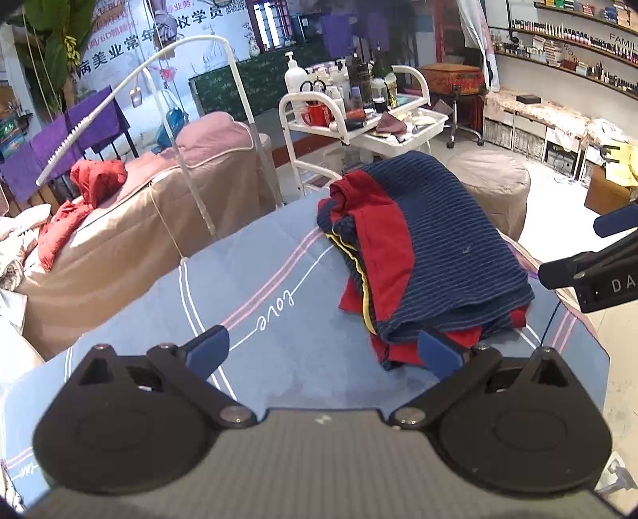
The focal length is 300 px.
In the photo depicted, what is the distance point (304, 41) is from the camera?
3043 mm

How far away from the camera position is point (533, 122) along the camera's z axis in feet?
5.195

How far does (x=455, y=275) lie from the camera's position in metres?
0.332

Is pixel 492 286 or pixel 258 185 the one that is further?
pixel 258 185

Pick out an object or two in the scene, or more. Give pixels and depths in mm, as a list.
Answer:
- blue bedsheet (255, 279): 445 mm

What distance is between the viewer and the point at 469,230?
36.4 centimetres

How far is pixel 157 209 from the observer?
40.25 inches

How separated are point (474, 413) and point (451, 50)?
279.3cm

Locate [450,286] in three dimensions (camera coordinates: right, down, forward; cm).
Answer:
(15.4, 3.6, 32.5)

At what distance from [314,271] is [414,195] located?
0.613 ft

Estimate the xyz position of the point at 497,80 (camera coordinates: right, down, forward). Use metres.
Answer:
(1.414, -1.375, 1.745)

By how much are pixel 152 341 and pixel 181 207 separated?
0.792m

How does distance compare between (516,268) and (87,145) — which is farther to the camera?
(87,145)

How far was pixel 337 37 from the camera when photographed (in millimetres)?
1927

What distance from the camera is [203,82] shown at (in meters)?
2.670

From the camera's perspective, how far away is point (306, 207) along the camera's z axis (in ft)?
1.568

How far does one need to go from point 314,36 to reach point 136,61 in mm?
2196
